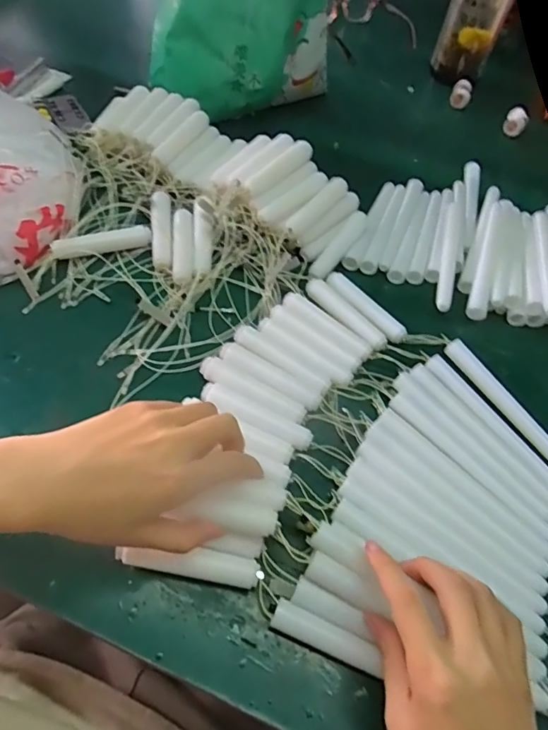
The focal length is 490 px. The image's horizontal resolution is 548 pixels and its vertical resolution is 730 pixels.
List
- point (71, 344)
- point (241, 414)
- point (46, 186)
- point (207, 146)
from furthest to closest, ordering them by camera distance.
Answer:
point (207, 146) > point (46, 186) > point (71, 344) > point (241, 414)

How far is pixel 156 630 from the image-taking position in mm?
295

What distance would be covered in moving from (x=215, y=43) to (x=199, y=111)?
0.273 feet

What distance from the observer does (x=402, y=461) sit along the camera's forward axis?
0.363 meters

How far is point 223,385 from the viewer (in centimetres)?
38.1

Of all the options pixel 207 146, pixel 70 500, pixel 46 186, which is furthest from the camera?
pixel 207 146

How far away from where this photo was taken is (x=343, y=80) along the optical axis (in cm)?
70.5

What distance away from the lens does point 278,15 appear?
0.519 m

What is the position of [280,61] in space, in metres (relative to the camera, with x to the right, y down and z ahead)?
(0.008, -0.345, 0.556)

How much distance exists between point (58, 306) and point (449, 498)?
35.8 centimetres

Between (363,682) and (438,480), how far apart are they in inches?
5.62

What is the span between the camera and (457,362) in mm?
425

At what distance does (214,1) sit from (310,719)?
64.1 cm

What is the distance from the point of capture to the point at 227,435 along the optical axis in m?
0.302

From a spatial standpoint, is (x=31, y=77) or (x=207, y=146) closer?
(x=207, y=146)

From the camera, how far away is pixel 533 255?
47.7 cm

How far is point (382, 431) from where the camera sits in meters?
0.370

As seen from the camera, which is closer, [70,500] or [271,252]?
[70,500]

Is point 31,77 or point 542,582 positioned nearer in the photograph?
point 542,582

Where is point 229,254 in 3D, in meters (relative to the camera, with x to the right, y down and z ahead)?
(-0.042, -0.105, 0.467)

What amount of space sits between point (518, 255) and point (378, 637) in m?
0.367

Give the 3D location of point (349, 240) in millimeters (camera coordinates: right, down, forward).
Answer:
(76, -125, 492)

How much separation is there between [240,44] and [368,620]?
57.5 cm
